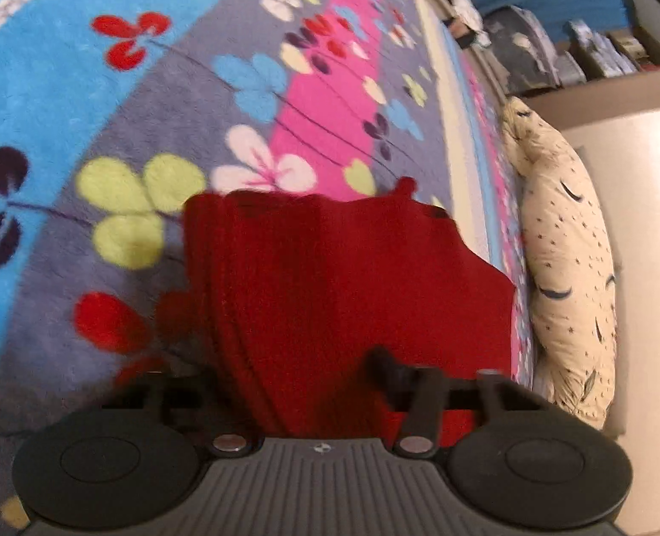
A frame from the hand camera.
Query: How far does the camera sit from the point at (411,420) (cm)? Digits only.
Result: 6.8
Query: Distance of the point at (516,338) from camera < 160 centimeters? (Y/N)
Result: Y.
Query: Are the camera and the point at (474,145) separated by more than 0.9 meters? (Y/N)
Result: N.
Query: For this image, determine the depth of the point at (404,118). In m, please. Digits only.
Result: 0.402
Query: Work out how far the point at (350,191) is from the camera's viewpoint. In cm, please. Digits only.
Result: 27.1
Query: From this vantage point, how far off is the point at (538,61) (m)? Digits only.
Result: 1.470
